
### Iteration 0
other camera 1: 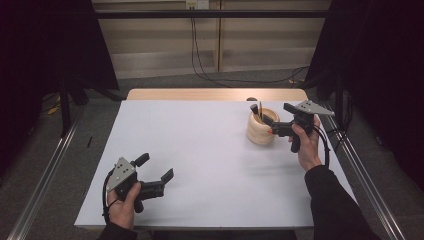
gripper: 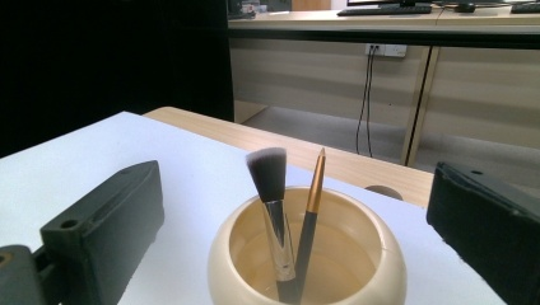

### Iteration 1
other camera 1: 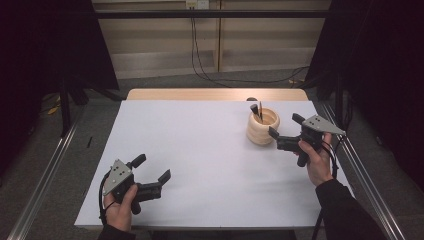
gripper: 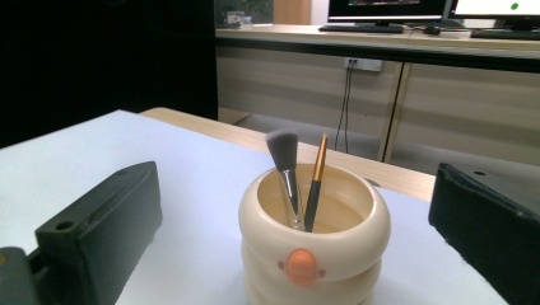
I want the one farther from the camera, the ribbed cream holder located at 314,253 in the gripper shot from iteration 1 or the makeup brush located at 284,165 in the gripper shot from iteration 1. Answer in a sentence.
The makeup brush is deeper.
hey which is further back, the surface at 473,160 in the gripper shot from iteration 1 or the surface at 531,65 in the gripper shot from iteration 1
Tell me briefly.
the surface at 473,160 in the gripper shot from iteration 1
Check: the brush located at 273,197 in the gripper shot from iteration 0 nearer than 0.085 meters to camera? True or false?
False.
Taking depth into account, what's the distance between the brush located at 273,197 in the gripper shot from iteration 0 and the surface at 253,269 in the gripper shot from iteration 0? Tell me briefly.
About 0.065 meters apart.
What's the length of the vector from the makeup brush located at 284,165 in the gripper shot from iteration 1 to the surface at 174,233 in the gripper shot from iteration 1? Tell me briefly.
Approximately 0.158 meters.
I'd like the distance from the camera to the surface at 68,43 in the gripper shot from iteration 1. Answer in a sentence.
The surface at 68,43 in the gripper shot from iteration 1 sits about 1.181 meters away.
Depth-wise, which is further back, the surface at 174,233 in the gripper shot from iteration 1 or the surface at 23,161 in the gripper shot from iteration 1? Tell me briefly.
the surface at 23,161 in the gripper shot from iteration 1
